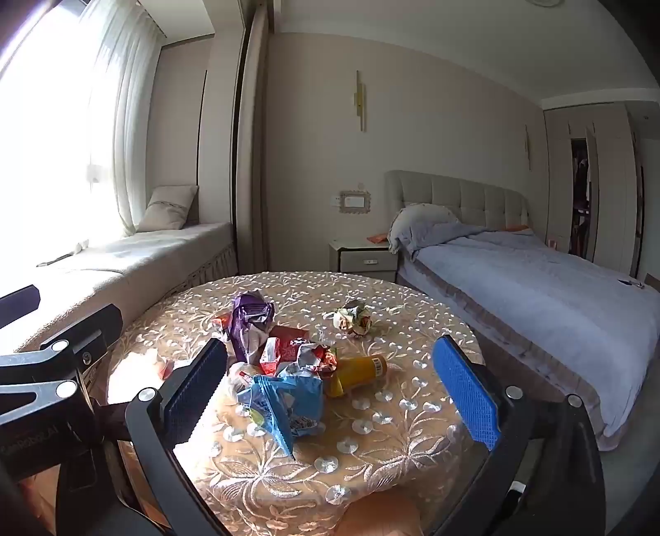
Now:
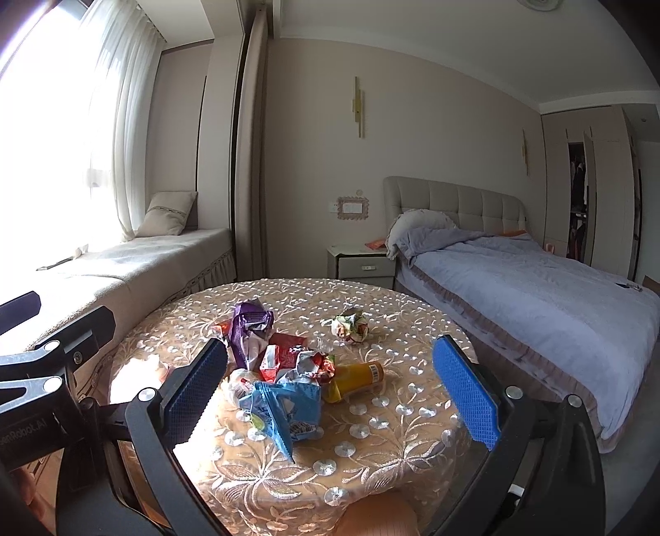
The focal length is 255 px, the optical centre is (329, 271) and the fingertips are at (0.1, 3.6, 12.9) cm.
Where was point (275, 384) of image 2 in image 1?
[275, 378]
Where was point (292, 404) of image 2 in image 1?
[293, 398]
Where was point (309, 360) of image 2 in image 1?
[311, 353]
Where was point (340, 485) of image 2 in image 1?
[343, 483]
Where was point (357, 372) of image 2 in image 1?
[359, 366]
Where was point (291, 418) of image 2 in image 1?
[291, 413]
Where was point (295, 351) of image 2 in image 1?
[296, 344]
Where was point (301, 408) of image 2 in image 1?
[302, 402]
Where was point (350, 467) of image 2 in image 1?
[352, 464]
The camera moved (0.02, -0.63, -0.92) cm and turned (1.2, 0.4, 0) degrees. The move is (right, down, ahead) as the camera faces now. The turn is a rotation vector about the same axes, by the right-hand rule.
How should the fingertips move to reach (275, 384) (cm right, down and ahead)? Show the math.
Match in image 1: (275, 378)
Lens distortion: small
Corrected for the turn = (275, 378) rotated by (-1.2, -0.4, 0) degrees = (273, 385)
Shift in x = 273 - 275 = -2 px, too small to triangulate
Depth by eye ≈ 24.8 cm
Right of the camera ≈ -5.8 cm
Down from the camera ≈ 12.1 cm
Offset = (right, down, depth) - fingertips = (-5.8, 12.1, 24.8) - (0.1, 3.6, 12.9) = (-5.9, 8.5, 11.9) cm
Is that point where the fingertips would close? no
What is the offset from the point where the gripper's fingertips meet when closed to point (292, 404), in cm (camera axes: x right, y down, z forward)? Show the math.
Match in image 1: (293, 398)
Lens distortion: too large to triangulate
Depth by eye ≈ 22.6 cm
Right of the camera ≈ -3.6 cm
Down from the camera ≈ 13.3 cm
Offset = (right, down, depth) - fingertips = (-3.6, 13.3, 22.6) - (0.1, 3.6, 12.9) = (-3.7, 9.7, 9.7) cm
Is that point where the fingertips would close? no
